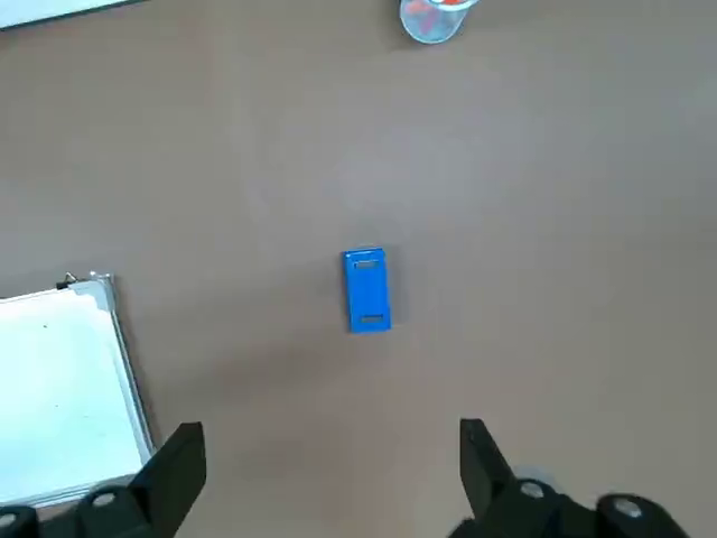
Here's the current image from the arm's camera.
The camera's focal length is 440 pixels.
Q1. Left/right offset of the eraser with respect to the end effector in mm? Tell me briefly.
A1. Maybe 16mm to the right.

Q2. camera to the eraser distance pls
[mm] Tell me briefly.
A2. Looks like 555mm.

